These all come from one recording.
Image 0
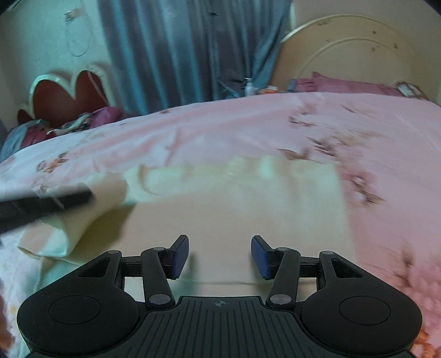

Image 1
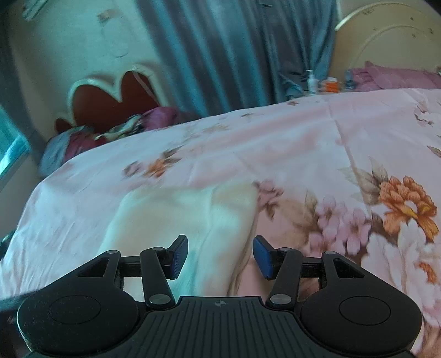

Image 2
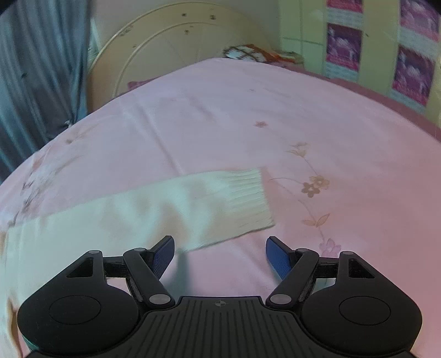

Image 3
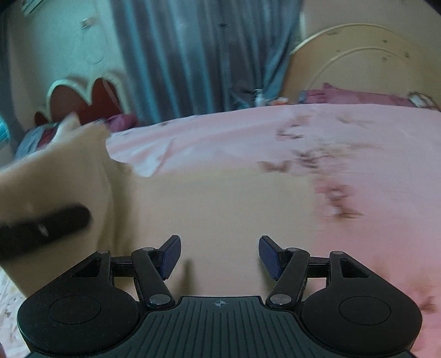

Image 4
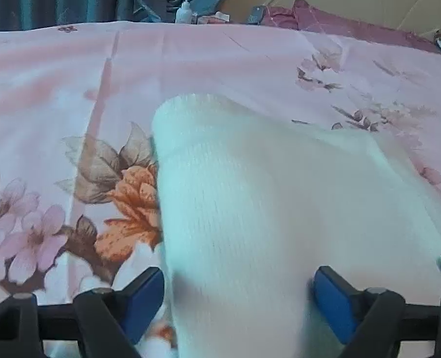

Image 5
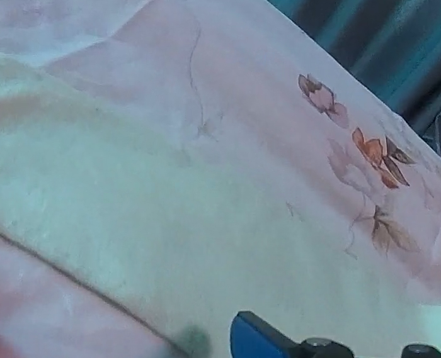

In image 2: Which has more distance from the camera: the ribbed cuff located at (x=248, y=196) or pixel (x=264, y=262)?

The ribbed cuff located at (x=248, y=196), by depth.

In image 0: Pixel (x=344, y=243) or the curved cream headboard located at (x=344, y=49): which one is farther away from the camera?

The curved cream headboard located at (x=344, y=49) is deeper.

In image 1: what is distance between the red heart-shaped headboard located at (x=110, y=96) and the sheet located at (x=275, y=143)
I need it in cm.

Straight line: 167.7 centimetres.

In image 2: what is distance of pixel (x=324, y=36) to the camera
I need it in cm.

143.8 centimetres from the camera.

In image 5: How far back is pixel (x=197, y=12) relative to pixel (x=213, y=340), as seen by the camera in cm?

Looks like 16.2 centimetres.

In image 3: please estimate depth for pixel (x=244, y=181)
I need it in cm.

The camera is 27.7 centimetres from pixel (x=244, y=181).

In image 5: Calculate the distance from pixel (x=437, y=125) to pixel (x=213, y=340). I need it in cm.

Best guess: 145.1 centimetres.

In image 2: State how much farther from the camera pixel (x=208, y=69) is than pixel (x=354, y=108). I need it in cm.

Pixel (x=208, y=69) is farther by 18.7 centimetres.

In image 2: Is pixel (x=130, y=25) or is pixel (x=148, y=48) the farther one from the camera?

pixel (x=148, y=48)

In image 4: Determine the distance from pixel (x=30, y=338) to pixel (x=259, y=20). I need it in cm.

Approximately 151.2 centimetres.

